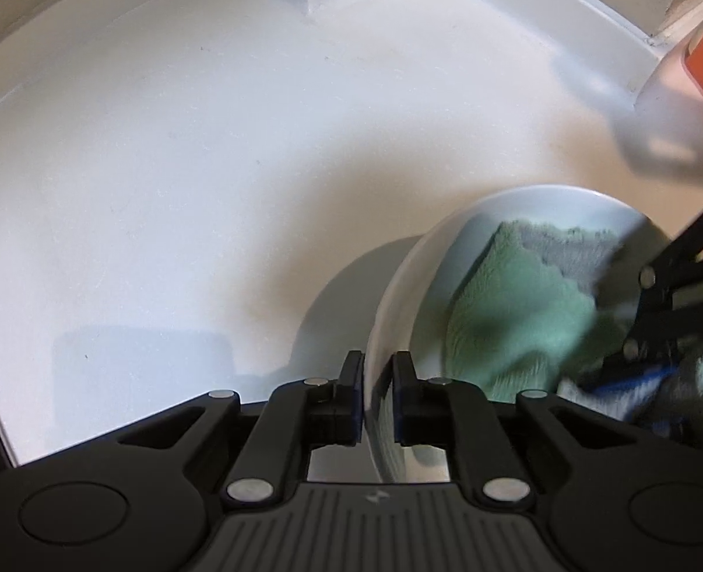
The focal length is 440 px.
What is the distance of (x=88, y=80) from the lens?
284mm

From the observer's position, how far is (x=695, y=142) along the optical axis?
26.5 centimetres

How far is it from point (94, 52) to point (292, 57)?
0.19m

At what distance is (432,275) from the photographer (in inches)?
6.55

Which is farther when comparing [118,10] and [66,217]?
[118,10]

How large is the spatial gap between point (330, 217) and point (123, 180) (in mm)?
137

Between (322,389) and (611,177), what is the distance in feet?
0.81

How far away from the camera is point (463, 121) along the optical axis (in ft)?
0.85

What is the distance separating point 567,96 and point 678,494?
0.30 m

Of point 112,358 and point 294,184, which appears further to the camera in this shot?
point 294,184

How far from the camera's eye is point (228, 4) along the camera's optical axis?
0.31 m

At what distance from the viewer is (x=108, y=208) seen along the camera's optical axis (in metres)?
0.24

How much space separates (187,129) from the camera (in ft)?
0.84

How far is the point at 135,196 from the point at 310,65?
14.8 centimetres

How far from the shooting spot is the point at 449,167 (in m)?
0.24

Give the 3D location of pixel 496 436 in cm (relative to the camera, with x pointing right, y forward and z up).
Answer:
(2.7, 7.6, -2.9)

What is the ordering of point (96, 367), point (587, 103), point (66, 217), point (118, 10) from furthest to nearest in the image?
point (118, 10) > point (587, 103) > point (66, 217) > point (96, 367)

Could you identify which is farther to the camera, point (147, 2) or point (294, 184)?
point (147, 2)

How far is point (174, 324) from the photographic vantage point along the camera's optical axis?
21.1 cm

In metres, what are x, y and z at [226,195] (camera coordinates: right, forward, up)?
(-0.071, 0.237, 0.051)

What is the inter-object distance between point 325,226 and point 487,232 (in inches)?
3.59

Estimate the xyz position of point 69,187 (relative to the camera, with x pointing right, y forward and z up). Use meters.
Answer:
(-0.192, 0.246, 0.064)

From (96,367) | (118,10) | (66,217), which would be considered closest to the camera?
(96,367)
